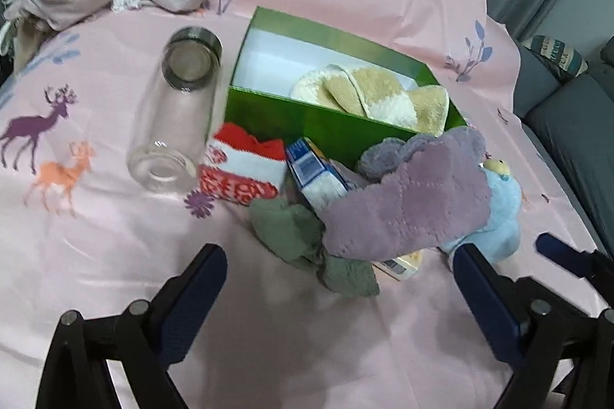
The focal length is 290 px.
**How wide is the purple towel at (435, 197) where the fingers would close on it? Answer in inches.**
1.9 inches.

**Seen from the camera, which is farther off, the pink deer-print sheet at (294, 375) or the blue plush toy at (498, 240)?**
The blue plush toy.

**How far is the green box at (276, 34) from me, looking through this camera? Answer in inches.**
13.9 inches.

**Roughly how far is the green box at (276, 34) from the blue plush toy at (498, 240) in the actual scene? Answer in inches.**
14.1 inches.

